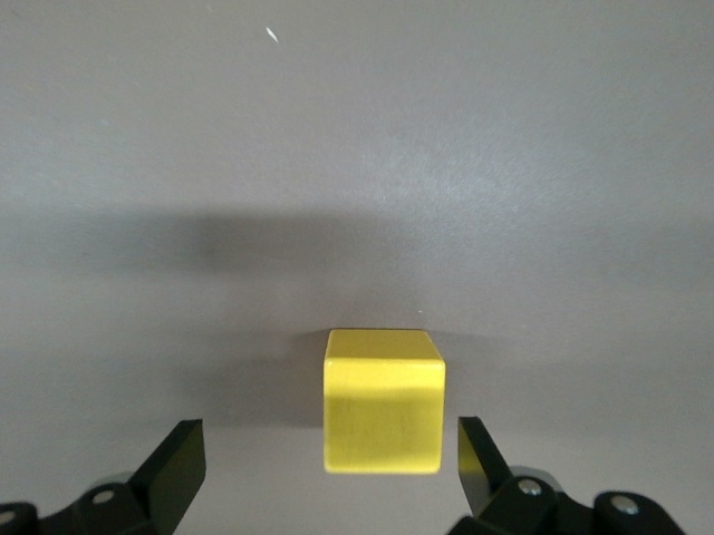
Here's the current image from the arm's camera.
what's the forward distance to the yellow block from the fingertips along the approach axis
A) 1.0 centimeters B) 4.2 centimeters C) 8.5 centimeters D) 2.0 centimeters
A
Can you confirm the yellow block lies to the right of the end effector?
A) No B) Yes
B
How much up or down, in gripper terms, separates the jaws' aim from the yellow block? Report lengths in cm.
Up: 1.6 centimeters.
